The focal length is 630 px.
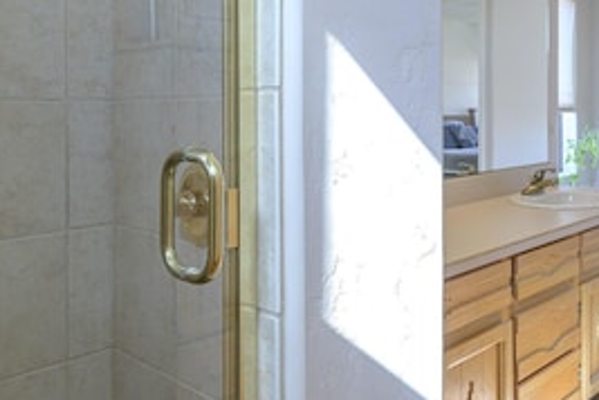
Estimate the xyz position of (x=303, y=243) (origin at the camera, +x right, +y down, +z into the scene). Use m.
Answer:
(0.01, 0.06, 0.92)

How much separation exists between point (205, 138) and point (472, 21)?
1833 mm

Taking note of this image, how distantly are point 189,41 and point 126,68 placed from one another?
0.31m

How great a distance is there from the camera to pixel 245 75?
37.1 inches

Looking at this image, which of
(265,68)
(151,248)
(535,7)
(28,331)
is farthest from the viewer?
(535,7)

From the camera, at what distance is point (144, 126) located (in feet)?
4.22

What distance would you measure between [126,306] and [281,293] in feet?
1.85

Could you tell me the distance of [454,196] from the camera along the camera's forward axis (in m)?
2.59

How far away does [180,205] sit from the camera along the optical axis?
109cm

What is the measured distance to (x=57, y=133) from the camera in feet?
4.83

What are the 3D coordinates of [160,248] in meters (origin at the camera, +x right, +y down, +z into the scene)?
(-0.24, 0.08, 1.21)

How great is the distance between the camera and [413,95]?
39.5 inches

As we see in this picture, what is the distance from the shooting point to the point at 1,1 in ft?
4.58

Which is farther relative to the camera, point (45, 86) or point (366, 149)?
point (45, 86)

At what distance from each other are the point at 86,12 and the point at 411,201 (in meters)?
0.85

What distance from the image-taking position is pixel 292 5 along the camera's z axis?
2.88ft

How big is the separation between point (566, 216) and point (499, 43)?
874 millimetres

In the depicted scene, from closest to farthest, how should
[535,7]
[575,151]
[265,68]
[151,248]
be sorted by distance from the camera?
[265,68]
[151,248]
[535,7]
[575,151]

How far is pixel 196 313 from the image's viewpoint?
3.64 ft

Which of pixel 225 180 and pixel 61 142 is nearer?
pixel 225 180

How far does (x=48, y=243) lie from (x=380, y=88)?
2.89ft

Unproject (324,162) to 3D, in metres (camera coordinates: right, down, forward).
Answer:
(0.04, -0.06, 0.92)

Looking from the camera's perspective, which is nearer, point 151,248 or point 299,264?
point 299,264
